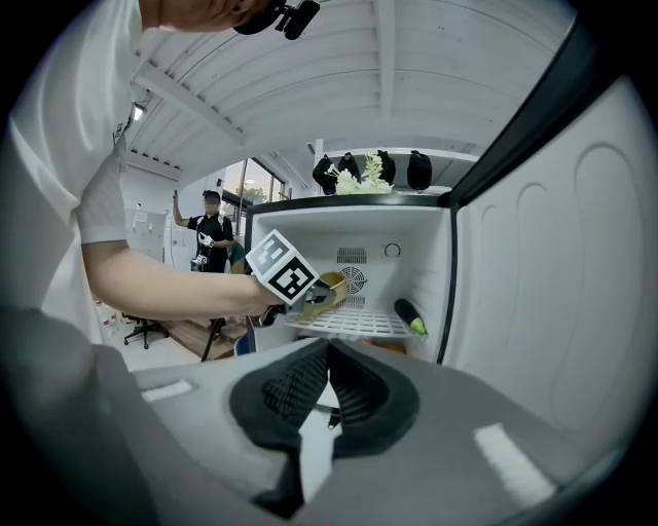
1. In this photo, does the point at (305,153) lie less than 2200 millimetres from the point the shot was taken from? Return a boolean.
False
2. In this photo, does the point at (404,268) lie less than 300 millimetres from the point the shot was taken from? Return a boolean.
False
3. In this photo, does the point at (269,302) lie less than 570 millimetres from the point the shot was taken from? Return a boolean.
True
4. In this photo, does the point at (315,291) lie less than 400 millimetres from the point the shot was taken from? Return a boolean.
True
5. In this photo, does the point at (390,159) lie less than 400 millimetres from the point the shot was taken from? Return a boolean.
False
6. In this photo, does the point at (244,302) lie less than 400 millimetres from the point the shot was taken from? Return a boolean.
True
